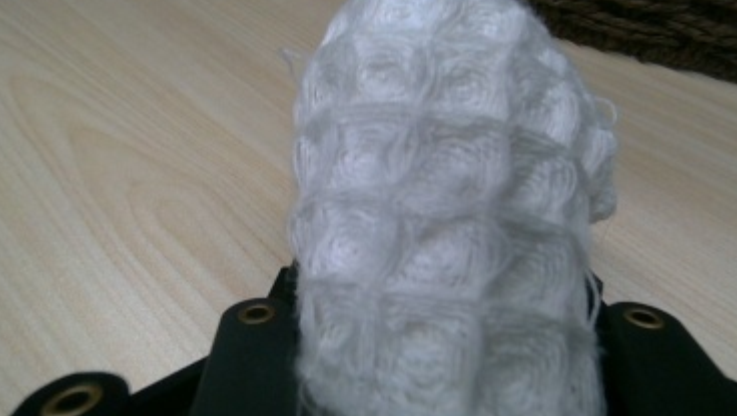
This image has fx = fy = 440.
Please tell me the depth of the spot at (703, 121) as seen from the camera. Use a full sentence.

The range from the camera to the spot at (703, 121) is 6 inches.

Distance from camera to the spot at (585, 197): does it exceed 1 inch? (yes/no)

Yes

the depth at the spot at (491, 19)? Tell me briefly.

The depth at the spot at (491, 19) is 3 inches.

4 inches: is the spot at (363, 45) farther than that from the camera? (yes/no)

No

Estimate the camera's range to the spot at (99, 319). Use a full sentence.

The range from the camera to the spot at (99, 319) is 5 inches.

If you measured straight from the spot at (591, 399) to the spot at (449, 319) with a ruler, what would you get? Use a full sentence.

Measured in 3D, the distance from the spot at (591, 399) to the spot at (449, 319) is 1 inch.

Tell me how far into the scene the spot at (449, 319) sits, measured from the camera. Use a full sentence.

The image puts the spot at (449, 319) at a depth of 2 inches.

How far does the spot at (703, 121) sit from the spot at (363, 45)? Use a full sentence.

Taking depth into account, the spot at (363, 45) and the spot at (703, 121) are 6 inches apart.

